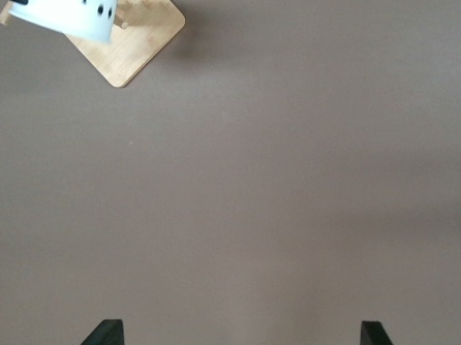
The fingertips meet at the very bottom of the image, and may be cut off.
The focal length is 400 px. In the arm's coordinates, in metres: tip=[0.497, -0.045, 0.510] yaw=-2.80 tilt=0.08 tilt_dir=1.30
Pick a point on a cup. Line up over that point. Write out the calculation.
Cup: at (77, 3)
Spot straight below the gripper: (276, 180)
Error right in the image ≈ -0.173 m
Error up in the image ≈ 0.205 m
Image right, in the arm's axes = (cos(yaw), sin(yaw)) = (cos(-2.80), sin(-2.80)) = (-0.942, -0.335)
Image up, in the arm's axes = (-sin(yaw), cos(yaw)) = (0.335, -0.942)
Move = error right × image right + error up × image up = -0.173 × (-0.942, -0.335) + 0.205 × (0.335, -0.942) = (0.232, -0.135) m
Goal = tip + move = (0.497, -0.045) + (0.232, -0.135) = (0.729, -0.180) m
Length of the move = √(0.232² + (-0.135)²) = 0.268 m
Lined up before the move (within 0.02 m)? 0.268 ≥ 0.02, so no
